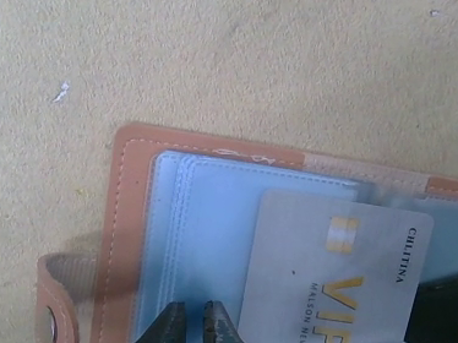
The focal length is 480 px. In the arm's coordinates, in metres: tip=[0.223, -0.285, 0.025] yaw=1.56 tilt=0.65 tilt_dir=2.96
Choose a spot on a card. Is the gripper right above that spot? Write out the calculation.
Card: at (334, 263)
Where the gripper would land: (191, 300)
Error right in the image: about 0.044 m
Error up in the image: about 0.014 m
Image right, in the arm's axes = (cos(yaw), sin(yaw)) = (cos(1.56), sin(1.56)) = (0.011, 1.000)
Image up, in the arm's axes = (-sin(yaw), cos(yaw)) = (-1.000, 0.011)
Move = error right * image right + error up * image up = 0.044 * (0.011, 1.000) + 0.014 * (-1.000, 0.011) = (-0.014, 0.044) m
New position = tip + move = (0.223, -0.285) + (-0.014, 0.044) = (0.209, -0.241) m
Distance to move = sqrt((-0.014)^2 + 0.044^2) = 0.046 m
Lined up (within 0.02 m)? 0.046 >= 0.02, so no
